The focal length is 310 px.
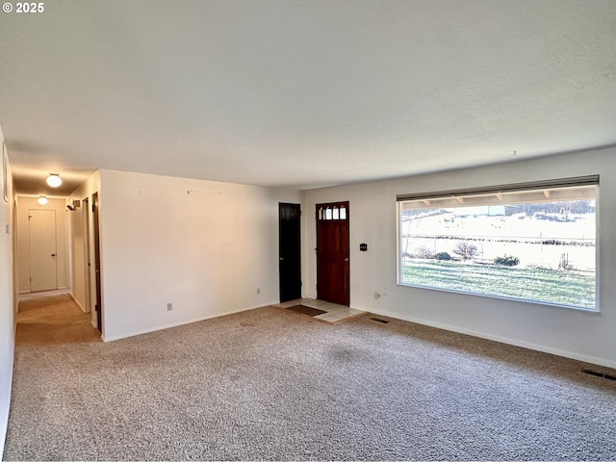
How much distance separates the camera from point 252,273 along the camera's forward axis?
6.14m

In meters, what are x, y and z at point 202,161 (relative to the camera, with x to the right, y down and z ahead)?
(-1.31, -0.87, 3.88)

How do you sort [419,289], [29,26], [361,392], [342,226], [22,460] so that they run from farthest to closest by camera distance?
[342,226] → [419,289] → [361,392] → [22,460] → [29,26]

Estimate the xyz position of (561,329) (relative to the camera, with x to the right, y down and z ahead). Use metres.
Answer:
(3.04, 1.18, 3.73)

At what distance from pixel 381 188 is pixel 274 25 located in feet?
15.1

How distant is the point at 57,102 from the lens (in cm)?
204

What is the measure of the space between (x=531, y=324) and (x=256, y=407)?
3.53 meters

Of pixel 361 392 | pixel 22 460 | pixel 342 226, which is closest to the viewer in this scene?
pixel 22 460

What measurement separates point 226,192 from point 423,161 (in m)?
3.44

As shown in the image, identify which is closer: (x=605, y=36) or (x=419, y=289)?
(x=605, y=36)

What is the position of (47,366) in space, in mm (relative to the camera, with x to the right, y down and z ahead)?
(-2954, 1534, 3539)

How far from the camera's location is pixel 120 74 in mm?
1692

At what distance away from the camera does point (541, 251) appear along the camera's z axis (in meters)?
4.01

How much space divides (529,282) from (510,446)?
8.24ft

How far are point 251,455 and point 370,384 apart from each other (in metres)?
1.40

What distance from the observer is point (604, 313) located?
3459 millimetres

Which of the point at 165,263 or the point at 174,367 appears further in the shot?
the point at 165,263

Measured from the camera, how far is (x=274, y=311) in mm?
5891

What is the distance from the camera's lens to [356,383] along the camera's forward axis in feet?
10.3

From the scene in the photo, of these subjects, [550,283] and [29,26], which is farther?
[550,283]

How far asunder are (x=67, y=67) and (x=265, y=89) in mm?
1023

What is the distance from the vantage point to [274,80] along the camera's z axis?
179 cm

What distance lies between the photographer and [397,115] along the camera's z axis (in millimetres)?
2357
